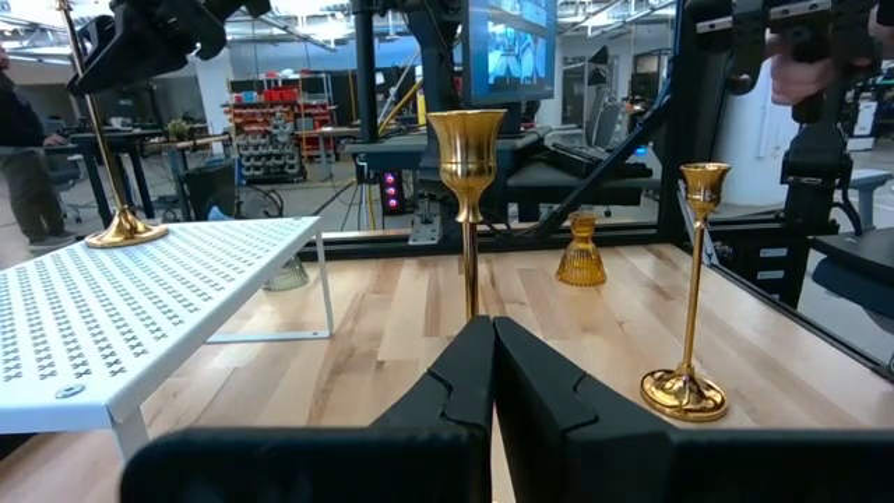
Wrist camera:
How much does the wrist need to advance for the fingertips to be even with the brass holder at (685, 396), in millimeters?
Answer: ~216 millimeters.
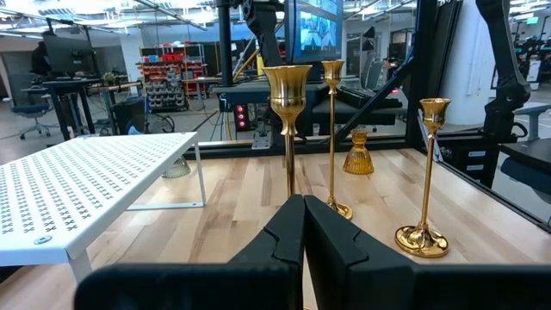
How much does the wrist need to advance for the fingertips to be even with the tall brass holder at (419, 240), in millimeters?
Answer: ~221 millimeters.
